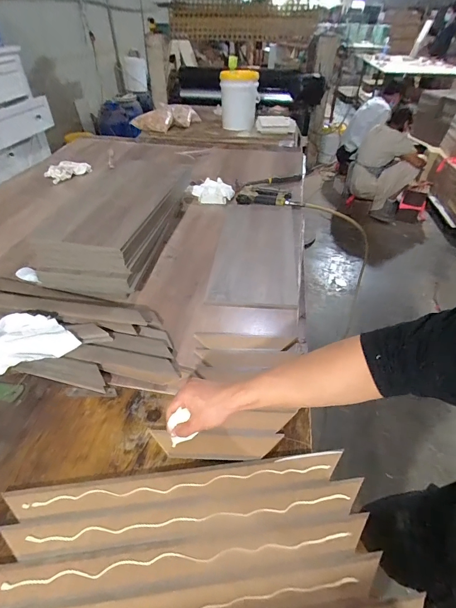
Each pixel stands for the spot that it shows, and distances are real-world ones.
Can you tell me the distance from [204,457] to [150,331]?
312mm

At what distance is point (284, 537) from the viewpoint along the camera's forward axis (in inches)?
17.38

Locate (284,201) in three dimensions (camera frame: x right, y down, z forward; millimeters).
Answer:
(214, -386, 1216)

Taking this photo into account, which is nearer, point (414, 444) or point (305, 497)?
point (305, 497)

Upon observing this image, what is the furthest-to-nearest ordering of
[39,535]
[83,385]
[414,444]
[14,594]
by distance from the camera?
[414,444] > [83,385] > [39,535] > [14,594]

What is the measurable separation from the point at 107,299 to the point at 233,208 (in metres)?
0.604

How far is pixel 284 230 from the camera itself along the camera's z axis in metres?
1.164

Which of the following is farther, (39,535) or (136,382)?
(136,382)

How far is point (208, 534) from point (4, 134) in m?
2.355

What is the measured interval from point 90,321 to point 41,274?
0.652ft

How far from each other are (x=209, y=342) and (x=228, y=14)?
2.552 m

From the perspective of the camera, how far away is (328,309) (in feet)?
7.229

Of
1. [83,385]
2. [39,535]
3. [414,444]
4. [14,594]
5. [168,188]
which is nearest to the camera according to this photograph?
[14,594]

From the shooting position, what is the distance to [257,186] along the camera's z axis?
1.273 metres

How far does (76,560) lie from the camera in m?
0.426

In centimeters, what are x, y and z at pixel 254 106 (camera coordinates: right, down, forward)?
(20.9, -155.7, 253.7)

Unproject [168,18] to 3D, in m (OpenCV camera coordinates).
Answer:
(-0.408, -1.962, 2.215)

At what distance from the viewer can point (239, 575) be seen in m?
0.414

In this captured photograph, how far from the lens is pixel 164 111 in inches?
93.89

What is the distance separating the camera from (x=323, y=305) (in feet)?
7.236

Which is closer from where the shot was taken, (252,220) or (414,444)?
(252,220)

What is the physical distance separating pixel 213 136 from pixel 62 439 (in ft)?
8.266

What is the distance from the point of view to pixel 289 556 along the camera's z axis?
1.398ft
